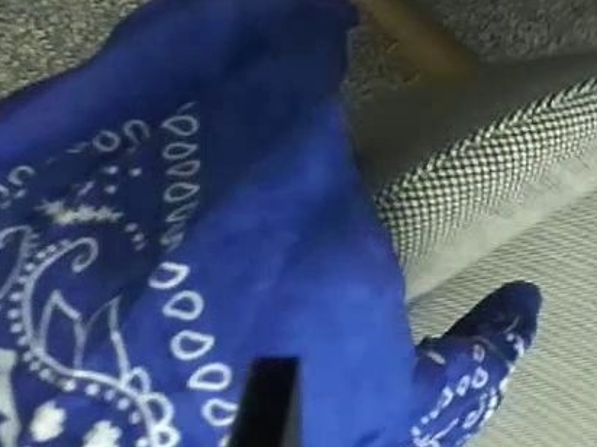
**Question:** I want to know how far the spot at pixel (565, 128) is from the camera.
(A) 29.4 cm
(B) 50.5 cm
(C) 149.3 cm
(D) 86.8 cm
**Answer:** A

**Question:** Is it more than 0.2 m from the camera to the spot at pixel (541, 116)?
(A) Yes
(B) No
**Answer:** A

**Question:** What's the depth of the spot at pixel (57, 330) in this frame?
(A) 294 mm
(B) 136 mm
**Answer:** A

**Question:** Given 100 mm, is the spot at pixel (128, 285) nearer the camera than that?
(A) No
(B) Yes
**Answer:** A

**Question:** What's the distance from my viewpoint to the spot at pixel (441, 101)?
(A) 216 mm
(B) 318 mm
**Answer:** B

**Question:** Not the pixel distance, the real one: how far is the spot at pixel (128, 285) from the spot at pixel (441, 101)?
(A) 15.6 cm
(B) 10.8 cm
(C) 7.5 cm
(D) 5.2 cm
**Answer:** B

